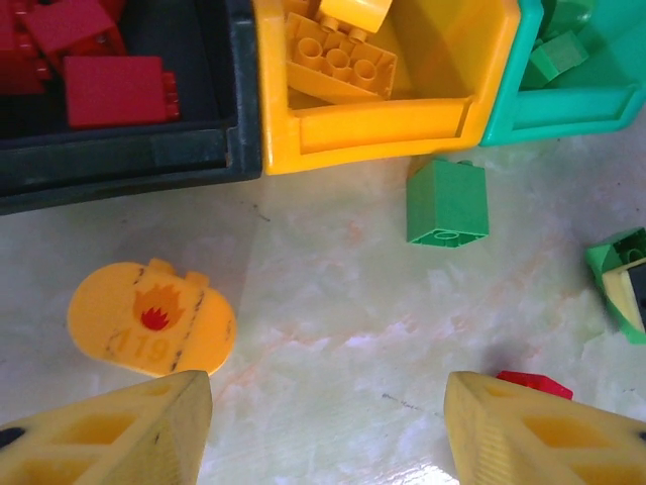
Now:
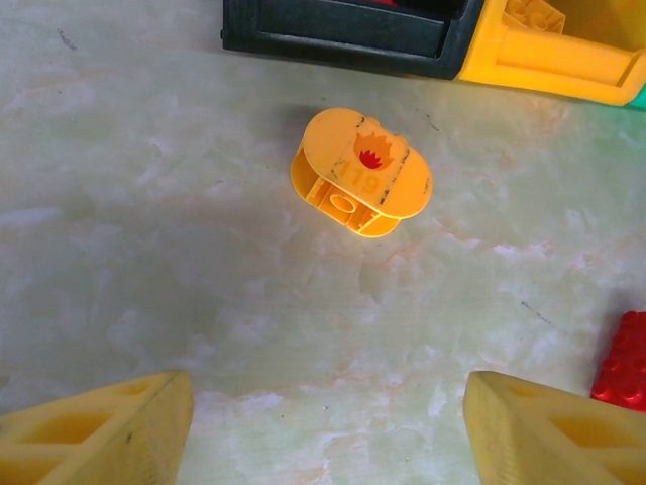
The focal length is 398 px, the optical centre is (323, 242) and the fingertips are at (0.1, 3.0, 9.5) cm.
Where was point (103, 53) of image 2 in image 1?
out of view
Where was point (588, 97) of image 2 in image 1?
[430, 151]
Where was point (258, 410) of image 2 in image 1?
out of view
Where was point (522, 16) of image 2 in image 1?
[344, 69]
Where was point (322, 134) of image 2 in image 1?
[90, 308]
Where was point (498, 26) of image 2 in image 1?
[287, 120]
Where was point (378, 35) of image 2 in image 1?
[147, 161]
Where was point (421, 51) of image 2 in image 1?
[209, 161]
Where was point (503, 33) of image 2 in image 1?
[296, 125]
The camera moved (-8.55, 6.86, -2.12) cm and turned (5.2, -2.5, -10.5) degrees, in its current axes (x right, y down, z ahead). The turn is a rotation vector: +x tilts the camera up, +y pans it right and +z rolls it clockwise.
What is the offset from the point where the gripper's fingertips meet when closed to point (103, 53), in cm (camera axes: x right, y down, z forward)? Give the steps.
Same point in image 1: out of view, so can't triangulate
Depth: about 18.8 cm
Right of the camera = (x - centre x) * depth / focal length = (103 - 323) * 18.8 / 398 = -10.4 cm
Down from the camera = (y - centre y) * depth / focal length = (53 - 242) * 18.8 / 398 = -8.9 cm
From the fingertips = (right, down, depth) - fingertips = (-10.4, -8.9, 18.8) - (0.1, 3.0, 9.5) = (-10.5, -11.9, 9.3) cm
Between the fingers? no
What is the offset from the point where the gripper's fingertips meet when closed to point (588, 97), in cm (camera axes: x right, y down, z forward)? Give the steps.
Same point in image 1: (430, 151)
Lens distortion: small
Without the rotation = (430, 151) rotated by (-5.2, 2.5, 10.5) degrees = (459, 210)
Shift in x = 459 - 588 = -129 px
Pixels from centre = 459 - 323 = 136 px
Depth = (focal length * move right - pixels from centre * move ahead) / shift = (398 * (-8.55) - 136 * (-2.12)) / (-129) = (-3402.9 - (-288.32)) / (-129) = -3114.58 / (-129) = 24.1 cm
Right of the camera: about 16.3 cm
Down from the camera: about -8.9 cm
From the fingertips = (right, down, depth) - fingertips = (16.3, -8.9, 24.1) - (0.1, 3.0, 9.5) = (16.2, -11.9, 14.6) cm
Between the fingers? no
